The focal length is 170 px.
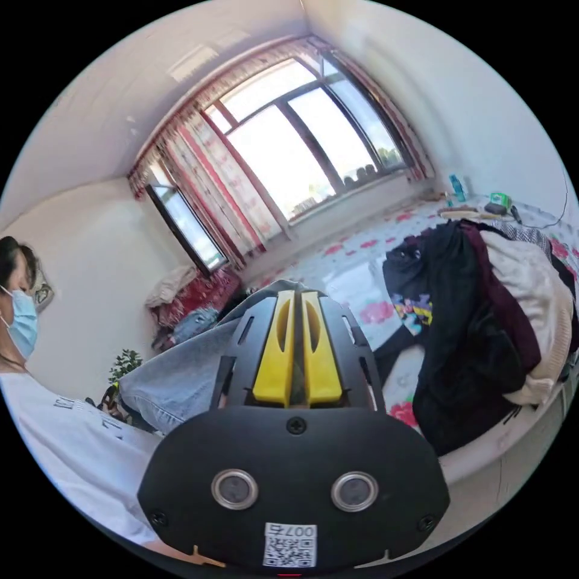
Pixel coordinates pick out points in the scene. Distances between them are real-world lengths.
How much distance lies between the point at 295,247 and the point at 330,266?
761 mm

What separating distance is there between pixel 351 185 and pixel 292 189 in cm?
69.7

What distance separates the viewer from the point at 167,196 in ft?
5.137

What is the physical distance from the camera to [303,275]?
139.8 centimetres

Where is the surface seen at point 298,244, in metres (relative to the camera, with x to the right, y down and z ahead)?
(0.088, -0.568, 1.874)

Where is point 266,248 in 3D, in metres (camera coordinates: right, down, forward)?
(-0.278, -0.534, 1.924)

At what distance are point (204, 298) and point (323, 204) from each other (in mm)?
1686

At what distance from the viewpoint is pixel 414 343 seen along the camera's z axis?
1.397 feet

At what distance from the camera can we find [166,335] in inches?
54.45

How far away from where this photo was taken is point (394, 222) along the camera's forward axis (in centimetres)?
129.2

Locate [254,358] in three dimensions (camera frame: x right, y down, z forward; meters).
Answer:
(-0.016, 0.029, 0.072)

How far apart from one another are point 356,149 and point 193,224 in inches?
87.59

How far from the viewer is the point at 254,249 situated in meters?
1.944

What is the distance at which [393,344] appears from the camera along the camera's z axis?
46.1 centimetres

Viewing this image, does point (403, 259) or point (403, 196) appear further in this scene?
point (403, 196)

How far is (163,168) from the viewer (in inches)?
56.82

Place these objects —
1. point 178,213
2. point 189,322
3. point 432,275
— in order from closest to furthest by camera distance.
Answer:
point 432,275 < point 189,322 < point 178,213

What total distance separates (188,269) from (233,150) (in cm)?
142.9

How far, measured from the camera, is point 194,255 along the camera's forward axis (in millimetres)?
1725

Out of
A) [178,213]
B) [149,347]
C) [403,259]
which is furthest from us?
[178,213]

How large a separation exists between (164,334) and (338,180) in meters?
2.517

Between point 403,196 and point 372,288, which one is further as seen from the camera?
point 403,196

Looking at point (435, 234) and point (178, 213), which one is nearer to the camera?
point (435, 234)
